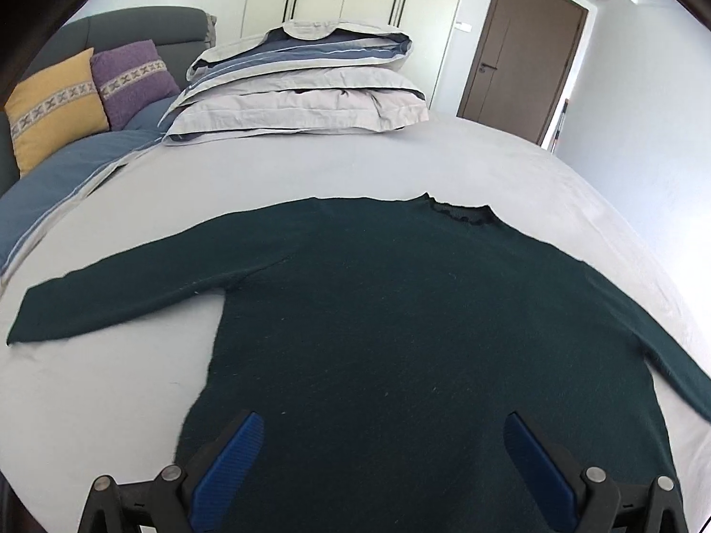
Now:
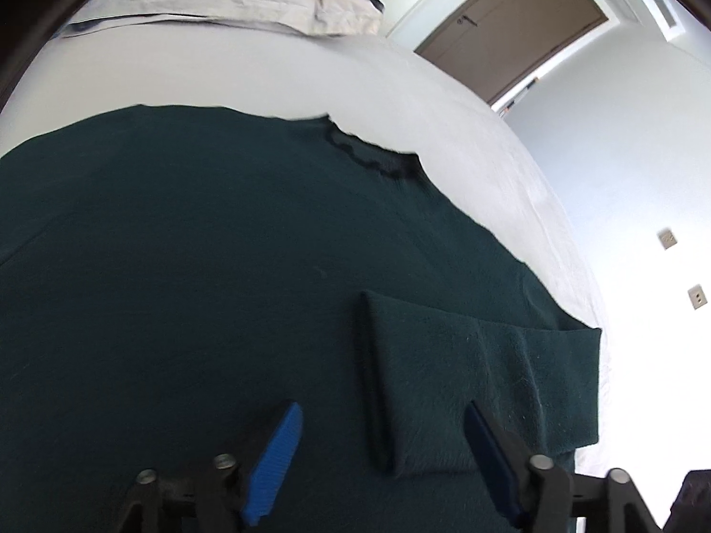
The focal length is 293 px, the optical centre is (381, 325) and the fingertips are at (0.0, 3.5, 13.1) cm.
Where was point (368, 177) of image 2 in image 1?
[463, 227]
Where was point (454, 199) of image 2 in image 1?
[522, 230]
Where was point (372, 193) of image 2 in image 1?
[469, 234]
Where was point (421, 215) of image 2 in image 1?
[502, 243]
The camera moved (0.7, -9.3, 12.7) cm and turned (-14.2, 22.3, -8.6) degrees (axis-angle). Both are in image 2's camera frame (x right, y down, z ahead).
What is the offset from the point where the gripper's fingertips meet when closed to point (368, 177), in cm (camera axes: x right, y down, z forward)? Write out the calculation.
In image 1: (463, 227)
Lens distortion: too large to triangulate
Depth ~ 21.4 cm
Right of the camera ~ -1.1 cm
Down from the camera ~ -11.9 cm
From the fingertips = (right, down, depth) - fingertips = (-1.1, -11.9, 21.4) - (0.0, 3.5, 13.1) = (-1.1, -15.4, 8.3) cm
Between the fingers? no
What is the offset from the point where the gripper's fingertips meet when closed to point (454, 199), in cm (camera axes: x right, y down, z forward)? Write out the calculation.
In image 1: (522, 230)
Lens distortion: too large to triangulate
Depth ~ 30.1 cm
Right of the camera ~ 8.2 cm
Down from the camera ~ -14.2 cm
From the fingertips = (right, down, depth) - fingertips = (8.2, -14.2, 30.1) - (0.0, 3.5, 13.1) = (8.2, -17.7, 17.0) cm
Between the fingers? no
